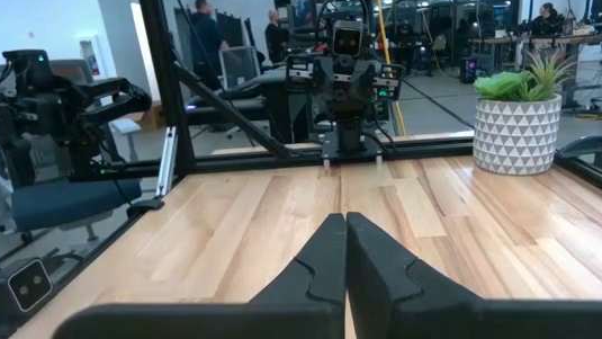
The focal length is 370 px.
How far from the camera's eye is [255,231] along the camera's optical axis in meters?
0.525

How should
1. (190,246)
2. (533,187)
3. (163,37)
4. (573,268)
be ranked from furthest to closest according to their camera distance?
(163,37) → (533,187) → (190,246) → (573,268)

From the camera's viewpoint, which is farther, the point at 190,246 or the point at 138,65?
the point at 138,65

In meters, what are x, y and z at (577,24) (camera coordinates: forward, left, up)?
(4.560, -3.597, 1.886)

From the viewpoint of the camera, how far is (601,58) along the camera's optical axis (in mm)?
4541

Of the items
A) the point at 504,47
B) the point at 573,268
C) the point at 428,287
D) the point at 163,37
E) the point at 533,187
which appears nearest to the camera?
the point at 428,287

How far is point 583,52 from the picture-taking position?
4628mm

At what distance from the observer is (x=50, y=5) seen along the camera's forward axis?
15.375 ft

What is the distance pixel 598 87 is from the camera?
4452 millimetres

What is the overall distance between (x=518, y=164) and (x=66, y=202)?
5.421ft

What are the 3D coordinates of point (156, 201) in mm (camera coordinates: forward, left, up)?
(652, 255, -56)

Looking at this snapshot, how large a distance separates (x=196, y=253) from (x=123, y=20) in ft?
19.463

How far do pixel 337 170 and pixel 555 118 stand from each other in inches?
15.19

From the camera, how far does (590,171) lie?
0.556 meters

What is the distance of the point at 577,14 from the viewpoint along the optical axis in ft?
15.232

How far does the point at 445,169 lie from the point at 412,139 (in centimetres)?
16.6

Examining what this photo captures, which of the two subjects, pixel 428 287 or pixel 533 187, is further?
pixel 533 187

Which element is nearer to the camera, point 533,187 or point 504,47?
point 533,187

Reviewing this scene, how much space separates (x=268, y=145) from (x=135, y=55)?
222.93 inches

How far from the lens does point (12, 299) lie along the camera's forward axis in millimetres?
382

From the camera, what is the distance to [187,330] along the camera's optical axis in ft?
0.115

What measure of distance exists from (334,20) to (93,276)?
51.7 cm

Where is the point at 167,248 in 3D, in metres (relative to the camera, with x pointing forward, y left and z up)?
(0.508, 0.185, -0.109)
